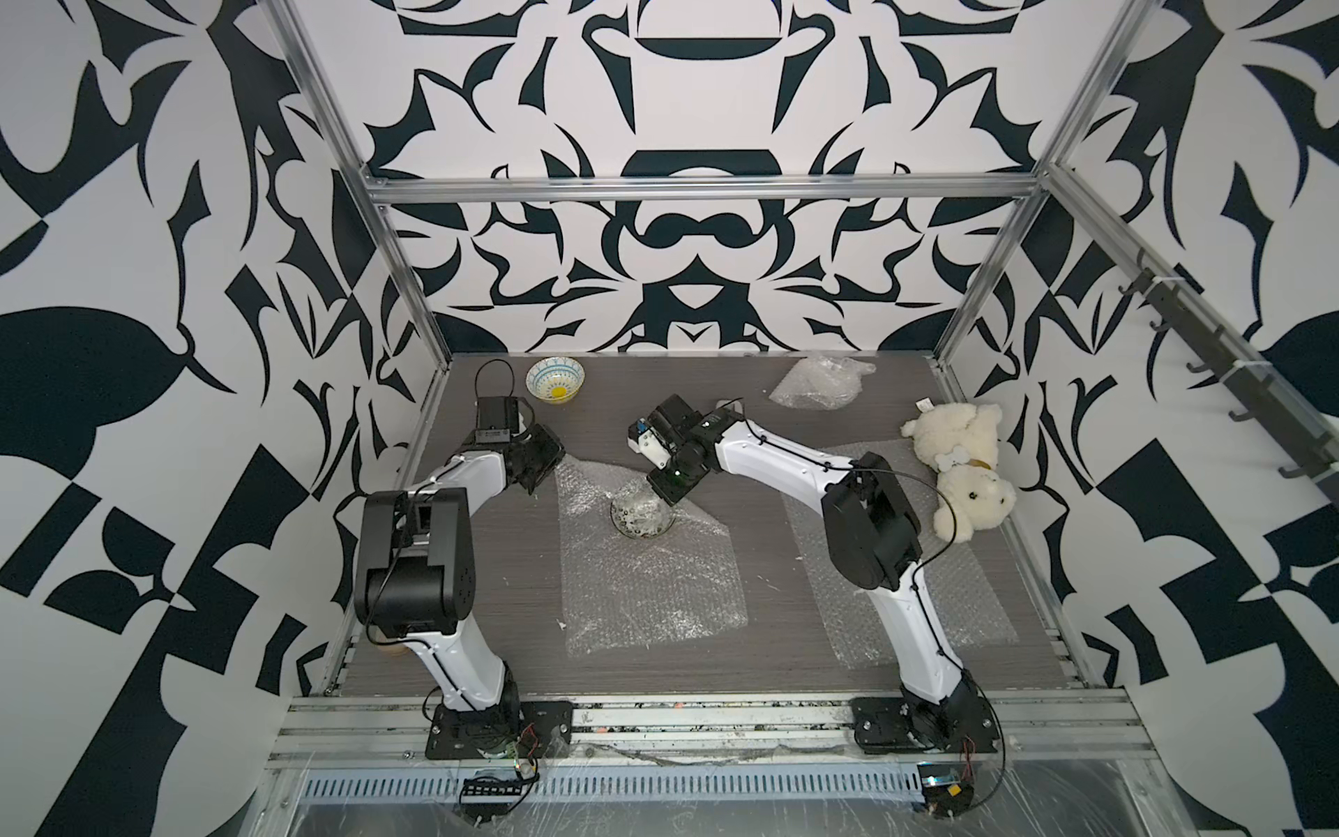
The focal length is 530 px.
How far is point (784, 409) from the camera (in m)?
1.12
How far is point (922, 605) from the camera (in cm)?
60.6
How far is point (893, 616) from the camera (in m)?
0.61
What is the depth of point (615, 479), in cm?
95.2
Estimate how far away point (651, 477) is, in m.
0.86
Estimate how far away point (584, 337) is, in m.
1.24
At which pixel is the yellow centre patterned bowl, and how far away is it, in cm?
(556, 379), 116.0 cm
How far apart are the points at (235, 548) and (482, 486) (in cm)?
33.9
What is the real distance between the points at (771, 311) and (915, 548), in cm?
70.2
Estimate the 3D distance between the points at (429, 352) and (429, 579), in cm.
86.5
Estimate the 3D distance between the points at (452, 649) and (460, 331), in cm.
83.8
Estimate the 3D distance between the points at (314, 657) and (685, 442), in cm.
68.2
